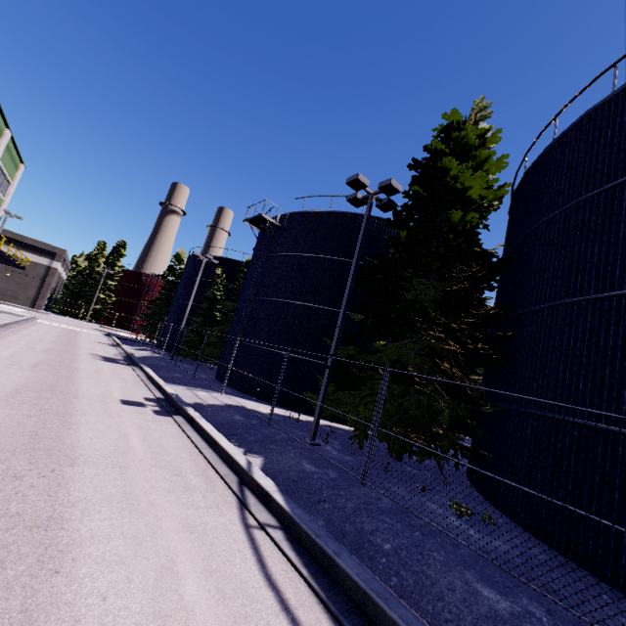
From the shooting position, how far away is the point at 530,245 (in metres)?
10.8

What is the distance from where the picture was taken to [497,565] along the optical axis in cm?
570

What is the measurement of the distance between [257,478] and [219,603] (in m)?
2.90

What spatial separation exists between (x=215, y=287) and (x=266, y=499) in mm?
31172

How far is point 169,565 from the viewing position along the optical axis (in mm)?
3785

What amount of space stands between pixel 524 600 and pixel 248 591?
4.33 metres

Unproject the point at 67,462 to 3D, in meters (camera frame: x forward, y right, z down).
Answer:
(5.61, -4.39, 2.67)

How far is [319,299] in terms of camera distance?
728 inches

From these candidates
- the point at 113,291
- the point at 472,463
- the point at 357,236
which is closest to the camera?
the point at 472,463

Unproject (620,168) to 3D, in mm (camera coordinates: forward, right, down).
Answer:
(8148, 8008, -3756)

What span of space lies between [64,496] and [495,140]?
1876 cm

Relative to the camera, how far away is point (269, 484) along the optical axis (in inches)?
244

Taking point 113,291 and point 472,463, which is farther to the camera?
point 113,291

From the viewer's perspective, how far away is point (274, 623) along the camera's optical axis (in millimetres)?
3359

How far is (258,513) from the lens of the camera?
17.8 ft

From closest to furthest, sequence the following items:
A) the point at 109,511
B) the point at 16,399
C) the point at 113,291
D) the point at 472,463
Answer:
the point at 109,511
the point at 16,399
the point at 472,463
the point at 113,291

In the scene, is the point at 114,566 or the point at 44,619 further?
the point at 114,566

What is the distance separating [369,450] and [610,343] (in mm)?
6220

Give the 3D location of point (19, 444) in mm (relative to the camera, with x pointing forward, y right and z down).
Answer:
(5773, -5422, 2427)

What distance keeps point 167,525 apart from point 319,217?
59.2 ft

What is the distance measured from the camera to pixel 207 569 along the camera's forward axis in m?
3.89

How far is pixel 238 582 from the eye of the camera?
3809 millimetres
